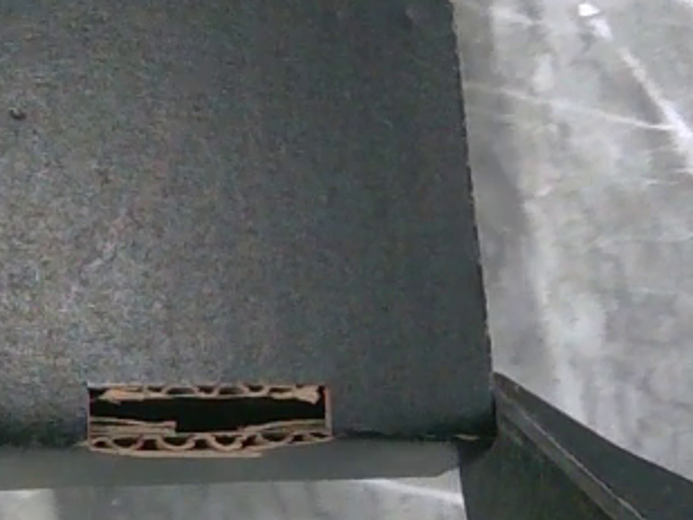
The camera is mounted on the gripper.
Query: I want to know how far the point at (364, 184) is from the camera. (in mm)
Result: Approximately 137 mm
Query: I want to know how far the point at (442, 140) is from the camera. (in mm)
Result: Approximately 144 mm
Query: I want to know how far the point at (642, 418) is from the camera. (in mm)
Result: Approximately 201 mm
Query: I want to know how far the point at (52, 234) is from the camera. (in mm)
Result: Approximately 120 mm
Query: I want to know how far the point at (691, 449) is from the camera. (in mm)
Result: Approximately 203 mm
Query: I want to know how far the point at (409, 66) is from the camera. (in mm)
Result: Approximately 146 mm
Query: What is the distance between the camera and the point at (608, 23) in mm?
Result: Approximately 196 mm
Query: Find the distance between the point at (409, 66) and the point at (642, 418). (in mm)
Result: Approximately 95 mm
